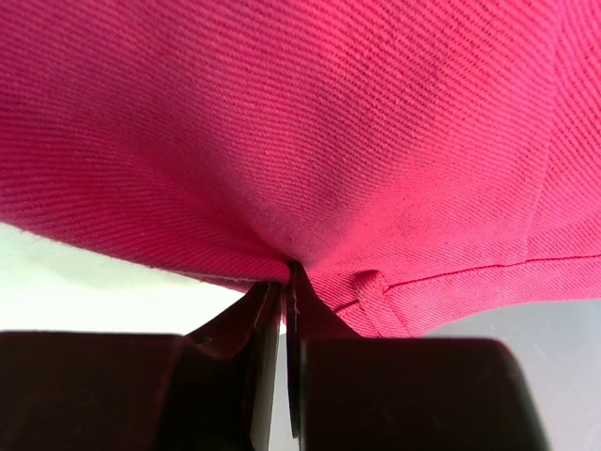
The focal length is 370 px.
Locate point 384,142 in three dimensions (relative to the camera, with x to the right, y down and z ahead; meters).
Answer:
(0.021, -0.022, 0.093)

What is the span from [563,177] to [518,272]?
0.165 feet

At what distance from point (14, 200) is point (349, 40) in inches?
3.17

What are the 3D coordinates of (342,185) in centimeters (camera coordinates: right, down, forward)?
(1.2, -1.3, 10.3)

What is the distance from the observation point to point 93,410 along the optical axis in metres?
0.03

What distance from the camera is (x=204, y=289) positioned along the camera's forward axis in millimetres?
146

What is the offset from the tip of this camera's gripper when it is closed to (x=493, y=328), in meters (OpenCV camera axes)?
(0.119, 0.040, 0.065)

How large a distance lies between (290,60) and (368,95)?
2.0 centimetres

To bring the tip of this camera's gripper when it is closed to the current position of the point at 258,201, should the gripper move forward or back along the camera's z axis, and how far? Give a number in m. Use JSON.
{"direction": "back", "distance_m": 0.046}

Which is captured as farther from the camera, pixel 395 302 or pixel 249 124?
pixel 395 302

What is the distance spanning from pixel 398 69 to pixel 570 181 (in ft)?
0.24

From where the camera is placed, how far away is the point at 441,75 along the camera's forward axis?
8.2 cm

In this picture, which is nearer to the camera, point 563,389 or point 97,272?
point 97,272

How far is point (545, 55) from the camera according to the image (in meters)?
0.08

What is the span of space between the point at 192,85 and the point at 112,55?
16 millimetres

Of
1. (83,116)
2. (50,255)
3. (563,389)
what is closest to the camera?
(83,116)

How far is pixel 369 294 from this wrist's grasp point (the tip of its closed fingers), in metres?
0.04

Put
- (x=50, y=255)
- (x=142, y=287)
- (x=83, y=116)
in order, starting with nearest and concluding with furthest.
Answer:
(x=83, y=116)
(x=50, y=255)
(x=142, y=287)

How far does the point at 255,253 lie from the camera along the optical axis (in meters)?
0.12

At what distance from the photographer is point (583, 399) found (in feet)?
0.64

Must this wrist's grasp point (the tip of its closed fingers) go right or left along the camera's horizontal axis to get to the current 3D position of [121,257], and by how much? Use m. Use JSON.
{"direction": "left", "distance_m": 0.044}

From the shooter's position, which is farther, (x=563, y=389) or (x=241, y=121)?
(x=563, y=389)

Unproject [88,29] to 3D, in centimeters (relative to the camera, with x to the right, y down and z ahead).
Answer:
(-4.0, -3.8, 6.9)

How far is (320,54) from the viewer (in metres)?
0.07

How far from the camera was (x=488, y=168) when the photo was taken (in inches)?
4.18

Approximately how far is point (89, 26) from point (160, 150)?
3.0 cm

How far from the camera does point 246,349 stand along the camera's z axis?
67 millimetres
